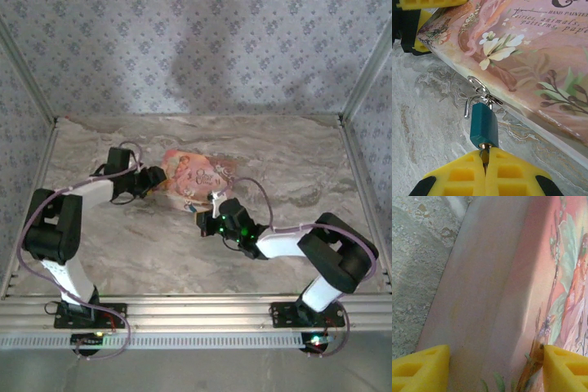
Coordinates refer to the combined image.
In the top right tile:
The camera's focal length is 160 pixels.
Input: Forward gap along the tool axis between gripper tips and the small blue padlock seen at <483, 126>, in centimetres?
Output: 0.8
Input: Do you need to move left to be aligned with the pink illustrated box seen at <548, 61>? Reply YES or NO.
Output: NO
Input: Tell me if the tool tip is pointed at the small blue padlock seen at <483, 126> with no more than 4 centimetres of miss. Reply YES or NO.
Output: YES
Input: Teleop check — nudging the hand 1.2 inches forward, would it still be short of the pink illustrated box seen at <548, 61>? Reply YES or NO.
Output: NO
